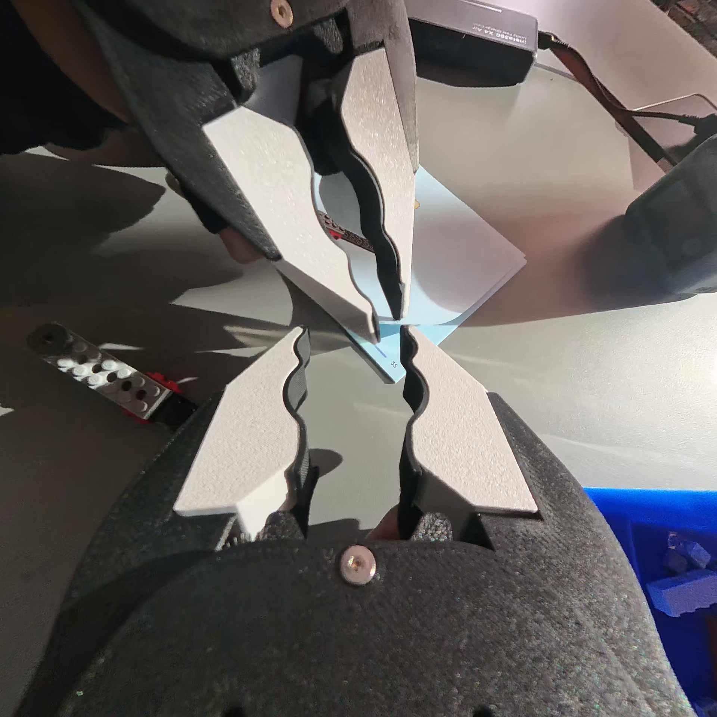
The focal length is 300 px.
Find the distance between the spot at pixel (169, 419) and the spot at pixel (419, 40). (Unit: centimeters) Tell me briefly.
=> Estimated: 34.0 centimeters.
What depth would a depth sensor at the camera report for the spot at pixel (247, 393), in centimeters? Answer in a sentence.
=> It's roughly 9.2 centimeters from the lens.
In this picture, how far from the camera is the spot at pixel (419, 40), in centimeters? Answer in a sentence.
=> The camera is 24.8 centimeters from the spot at pixel (419, 40).
Let me know the depth of the spot at pixel (349, 0). (Unit: centimeters) Answer in a sentence.
=> The depth is 9.2 centimeters.
Which one is less deep in the scene, the spot at pixel (642, 503) or the spot at pixel (701, 597)? Answer in a sentence.
=> That would be the spot at pixel (642, 503).
